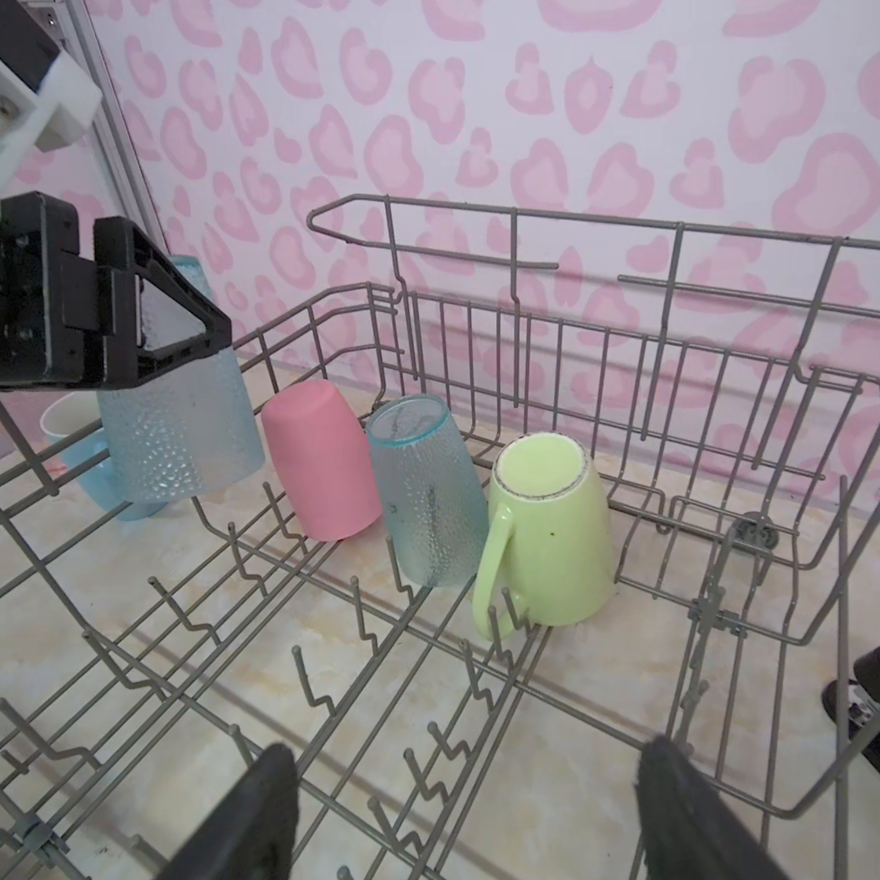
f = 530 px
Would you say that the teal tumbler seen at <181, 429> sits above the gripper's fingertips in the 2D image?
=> Yes.
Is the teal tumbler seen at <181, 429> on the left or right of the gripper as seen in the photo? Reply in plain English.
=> Left for the teal tumbler seen at <181, 429>.
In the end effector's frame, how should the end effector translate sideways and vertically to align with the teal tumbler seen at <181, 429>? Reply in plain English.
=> Shift 148 millimetres left and 21 millimetres down.
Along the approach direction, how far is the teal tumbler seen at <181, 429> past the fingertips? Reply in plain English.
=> Roughly 203 millimetres.
